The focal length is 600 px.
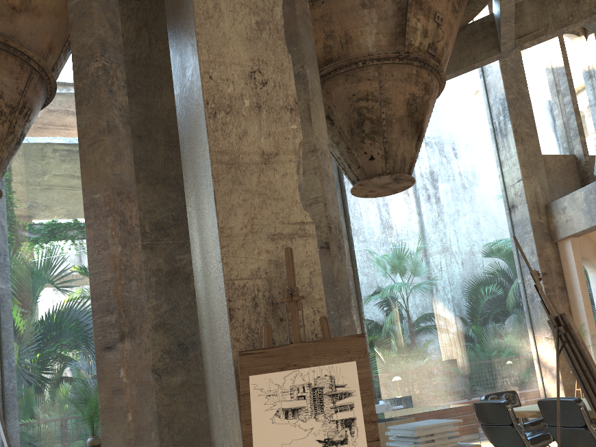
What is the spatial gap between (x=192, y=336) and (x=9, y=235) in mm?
36839

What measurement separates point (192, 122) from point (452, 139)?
5327 cm

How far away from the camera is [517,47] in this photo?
8.92 metres

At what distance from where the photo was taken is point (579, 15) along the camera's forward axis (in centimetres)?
848

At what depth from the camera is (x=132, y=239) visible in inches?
199

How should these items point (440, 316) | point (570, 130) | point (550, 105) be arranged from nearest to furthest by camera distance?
point (570, 130)
point (440, 316)
point (550, 105)

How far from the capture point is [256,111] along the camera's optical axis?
13.1 feet

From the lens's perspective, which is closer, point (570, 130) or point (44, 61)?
point (44, 61)

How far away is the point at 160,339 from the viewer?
701cm

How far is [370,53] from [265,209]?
3916 millimetres

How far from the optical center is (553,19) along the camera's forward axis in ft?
28.4

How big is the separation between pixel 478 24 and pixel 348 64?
3208 millimetres

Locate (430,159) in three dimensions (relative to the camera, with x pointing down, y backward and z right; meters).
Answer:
(-5.72, -54.71, 11.91)

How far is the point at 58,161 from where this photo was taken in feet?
137

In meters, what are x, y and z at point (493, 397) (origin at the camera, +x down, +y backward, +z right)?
(2.35, -7.88, 2.65)

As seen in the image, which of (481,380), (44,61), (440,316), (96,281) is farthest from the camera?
(440,316)

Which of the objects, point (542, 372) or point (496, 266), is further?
point (496, 266)

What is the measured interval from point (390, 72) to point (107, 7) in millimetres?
3167

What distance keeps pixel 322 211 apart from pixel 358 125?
2105 mm

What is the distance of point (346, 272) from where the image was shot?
5592mm

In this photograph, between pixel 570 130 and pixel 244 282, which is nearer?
pixel 244 282

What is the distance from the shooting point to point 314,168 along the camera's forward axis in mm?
5659

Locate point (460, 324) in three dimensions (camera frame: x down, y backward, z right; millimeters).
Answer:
(8687, -51121, 14033)
